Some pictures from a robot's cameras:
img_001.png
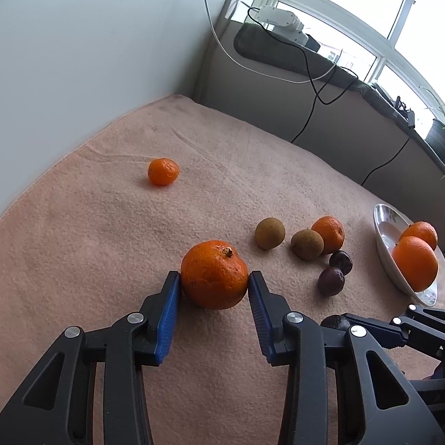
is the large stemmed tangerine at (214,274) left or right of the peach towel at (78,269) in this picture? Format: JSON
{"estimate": "right"}
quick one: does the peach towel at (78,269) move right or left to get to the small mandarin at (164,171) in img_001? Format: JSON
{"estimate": "right"}
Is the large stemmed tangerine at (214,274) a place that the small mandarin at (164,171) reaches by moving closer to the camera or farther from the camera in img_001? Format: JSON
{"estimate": "closer"}
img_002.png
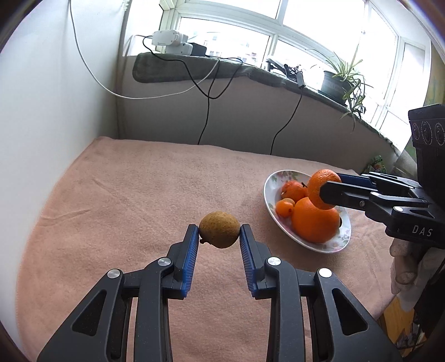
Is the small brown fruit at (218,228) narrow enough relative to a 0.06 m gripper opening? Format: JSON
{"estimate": true}
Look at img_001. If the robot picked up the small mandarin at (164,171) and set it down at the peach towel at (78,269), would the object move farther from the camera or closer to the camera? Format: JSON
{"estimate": "closer"}
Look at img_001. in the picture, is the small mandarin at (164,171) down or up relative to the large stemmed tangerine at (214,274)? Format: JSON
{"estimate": "up"}
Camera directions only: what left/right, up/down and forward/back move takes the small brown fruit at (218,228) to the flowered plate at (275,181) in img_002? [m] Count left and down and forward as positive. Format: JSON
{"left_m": -0.098, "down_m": -0.034, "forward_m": 0.176}
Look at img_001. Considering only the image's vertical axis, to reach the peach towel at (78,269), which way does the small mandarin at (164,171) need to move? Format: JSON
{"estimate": "down"}
